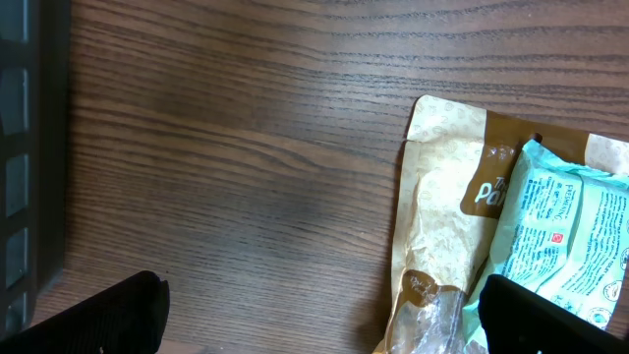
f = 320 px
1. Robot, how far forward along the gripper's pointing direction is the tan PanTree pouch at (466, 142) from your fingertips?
10.7 cm.
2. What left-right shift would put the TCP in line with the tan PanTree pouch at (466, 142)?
8.9 cm right.
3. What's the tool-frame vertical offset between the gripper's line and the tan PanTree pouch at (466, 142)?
0.9 cm up.
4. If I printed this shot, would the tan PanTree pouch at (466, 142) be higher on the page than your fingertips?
Yes.
